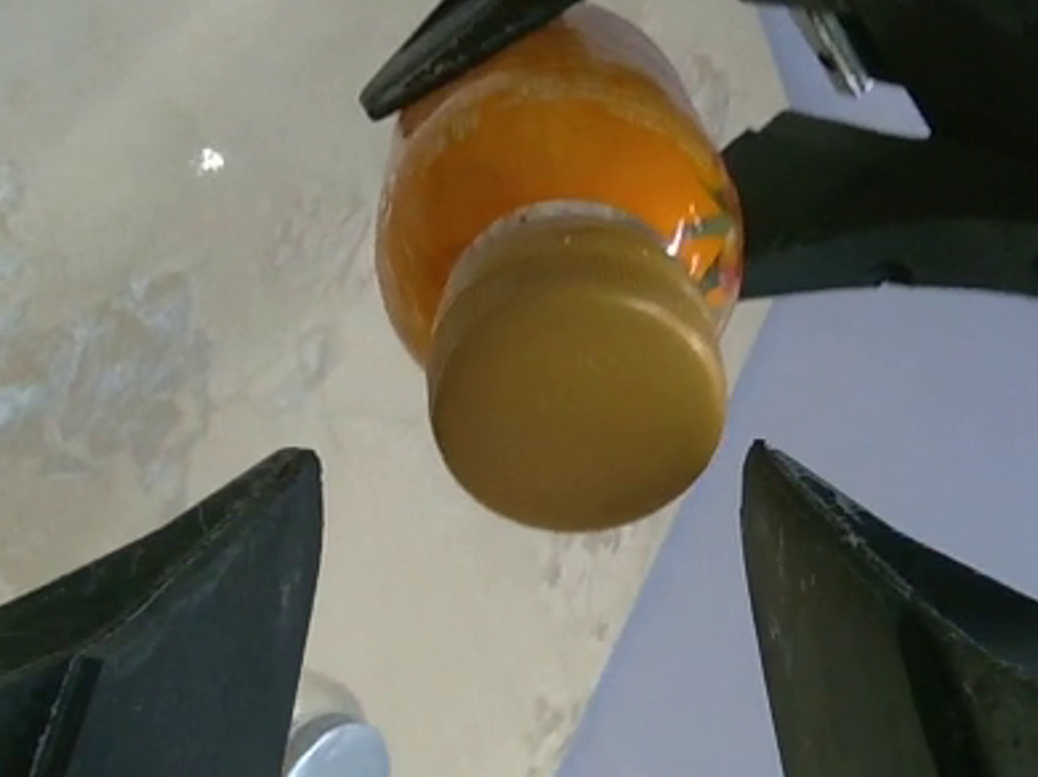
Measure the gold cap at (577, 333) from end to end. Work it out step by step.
Physical size ~ 4.3 cm
Opposite edges: (577, 219), (577, 530)
Size in the image = 530 - 219 = 311 px
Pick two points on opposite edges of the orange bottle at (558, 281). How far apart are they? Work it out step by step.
Physical size ~ 5.9 cm
Opposite edges: (404, 341), (737, 213)
Size in the image = sqrt((737 - 404)**2 + (341 - 213)**2) = 357 px
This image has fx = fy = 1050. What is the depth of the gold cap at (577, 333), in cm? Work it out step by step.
Distance from the camera = focal length * physical size / size in the image = 1050 * 4.3 / 311 = 14.5 cm
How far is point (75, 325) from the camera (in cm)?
39.7
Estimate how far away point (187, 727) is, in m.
0.093
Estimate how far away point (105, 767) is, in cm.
7.5
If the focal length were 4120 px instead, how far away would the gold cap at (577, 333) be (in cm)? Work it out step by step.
Distance from the camera = focal length * physical size / size in the image = 4120 * 4.3 / 311 = 57.0 cm
